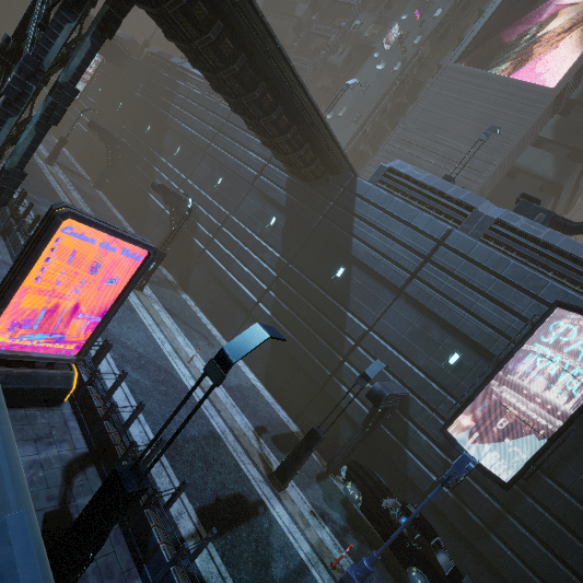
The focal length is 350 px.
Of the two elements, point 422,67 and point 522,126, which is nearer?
point 522,126

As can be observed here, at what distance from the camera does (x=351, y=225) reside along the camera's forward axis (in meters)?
18.5

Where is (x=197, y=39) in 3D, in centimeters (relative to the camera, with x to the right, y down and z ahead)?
(-312, -831, 1133)

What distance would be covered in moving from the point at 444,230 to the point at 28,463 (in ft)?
54.8

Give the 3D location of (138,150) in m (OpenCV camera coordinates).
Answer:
(-13.43, -12.33, 29.96)

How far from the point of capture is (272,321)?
19350mm

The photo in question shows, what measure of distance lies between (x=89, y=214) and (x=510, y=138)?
3001 cm

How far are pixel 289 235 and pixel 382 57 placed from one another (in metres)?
27.2

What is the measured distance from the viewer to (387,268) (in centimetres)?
1704

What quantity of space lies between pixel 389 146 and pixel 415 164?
3168 mm

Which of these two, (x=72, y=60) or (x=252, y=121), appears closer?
(x=72, y=60)

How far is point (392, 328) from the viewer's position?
16.5m

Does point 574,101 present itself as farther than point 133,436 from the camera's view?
Yes

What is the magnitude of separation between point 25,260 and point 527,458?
16.1 metres

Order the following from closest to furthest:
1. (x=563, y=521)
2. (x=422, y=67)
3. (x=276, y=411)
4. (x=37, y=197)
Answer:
1. (x=563, y=521)
2. (x=276, y=411)
3. (x=37, y=197)
4. (x=422, y=67)

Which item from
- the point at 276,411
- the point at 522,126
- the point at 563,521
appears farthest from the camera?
the point at 522,126

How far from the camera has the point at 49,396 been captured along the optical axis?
8.43 meters

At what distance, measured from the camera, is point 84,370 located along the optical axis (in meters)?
9.66

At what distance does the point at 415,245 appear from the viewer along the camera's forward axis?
1669 cm

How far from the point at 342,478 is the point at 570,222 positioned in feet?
50.8

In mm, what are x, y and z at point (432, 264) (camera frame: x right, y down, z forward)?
(6471, -1262, 16338)

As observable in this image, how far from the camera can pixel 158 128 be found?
29.6 meters

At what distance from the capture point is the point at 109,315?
8.59 m
